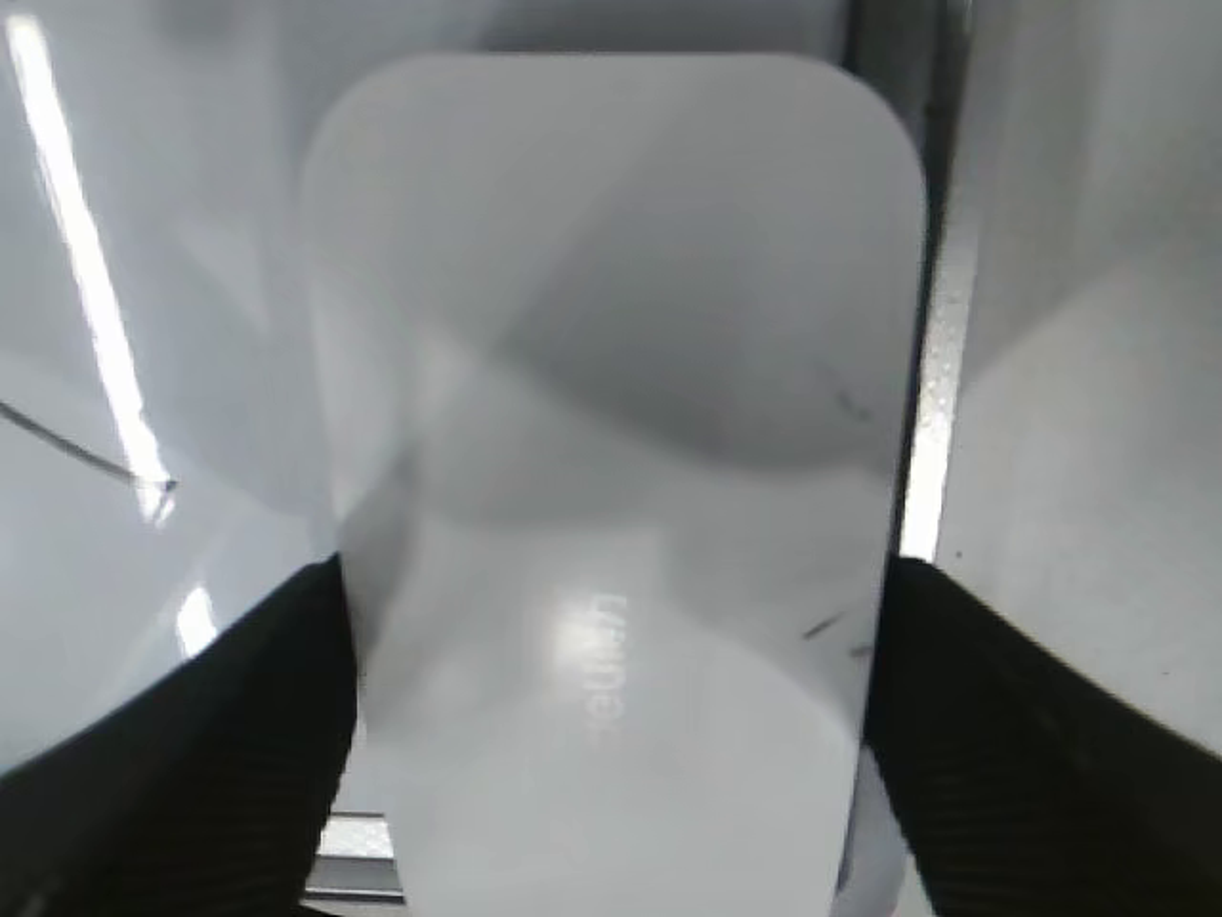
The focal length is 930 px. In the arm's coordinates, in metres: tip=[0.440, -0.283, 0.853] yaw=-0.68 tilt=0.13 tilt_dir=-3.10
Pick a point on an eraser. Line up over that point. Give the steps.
Eraser: pixel (611, 497)
Spot straight below the gripper: (606, 620)
Offset right in the picture ≈ 0.002 m
Offset up in the picture ≈ 0.026 m
Picture right, in the arm's axes = (cos(yaw), sin(yaw)) = (cos(-0.68), sin(-0.68)) = (0.778, -0.629)
Picture up, in the arm's axes = (-sin(yaw), cos(yaw)) = (0.629, 0.778)
Move = offset right × picture right + offset up × picture up = 0.002 × (0.778, -0.629) + 0.026 × (0.629, 0.778) = (0.018, 0.019) m
Goal = tip + move = (0.440, -0.283) + (0.018, 0.019) = (0.458, -0.264) m
Length of the move = √(0.018² + 0.019²) = 0.026 m
Lined up already (within 0.02 m)? 0.026 ≥ 0.02, so no
